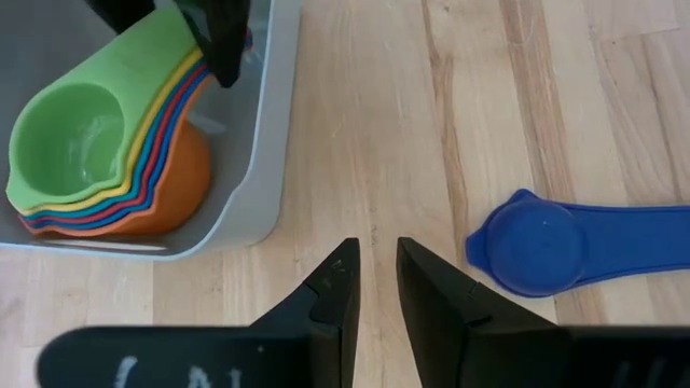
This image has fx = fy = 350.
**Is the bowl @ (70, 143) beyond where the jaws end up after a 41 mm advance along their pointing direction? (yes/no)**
Yes

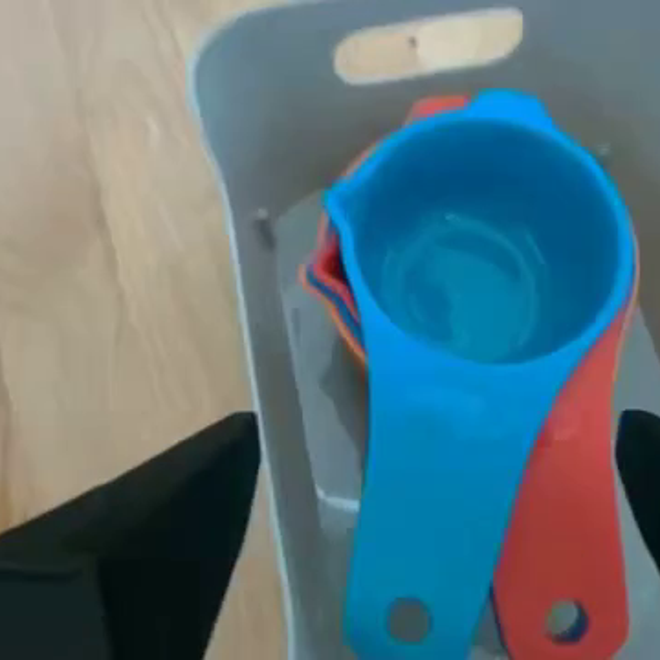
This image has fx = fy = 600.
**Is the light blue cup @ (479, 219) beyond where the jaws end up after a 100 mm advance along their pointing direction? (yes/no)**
No

